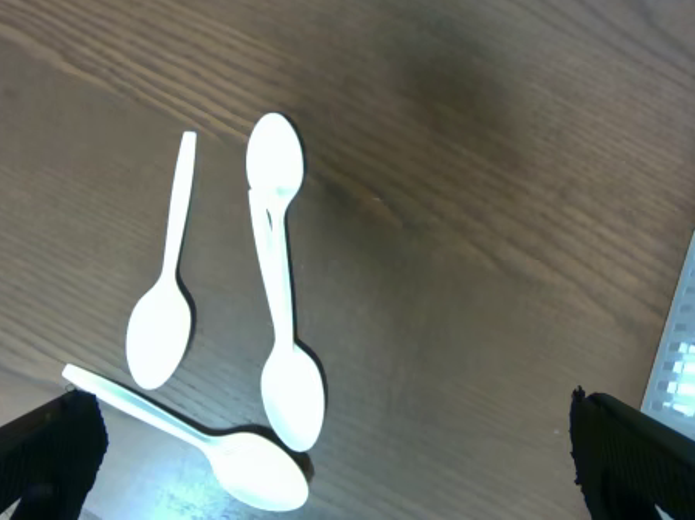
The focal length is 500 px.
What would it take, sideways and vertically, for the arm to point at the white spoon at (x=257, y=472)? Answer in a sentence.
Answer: To face the white spoon at (x=257, y=472) head-on, the hand should translate 4.5 cm left and 19.0 cm down.
